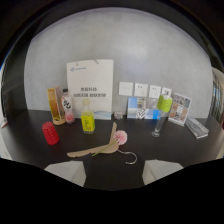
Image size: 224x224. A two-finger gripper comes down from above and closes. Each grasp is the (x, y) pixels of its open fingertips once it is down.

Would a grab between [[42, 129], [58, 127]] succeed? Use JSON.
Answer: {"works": true}

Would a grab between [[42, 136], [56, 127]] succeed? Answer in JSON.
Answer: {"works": true}

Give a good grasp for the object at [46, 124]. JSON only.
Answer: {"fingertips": [[41, 134], [56, 127]]}

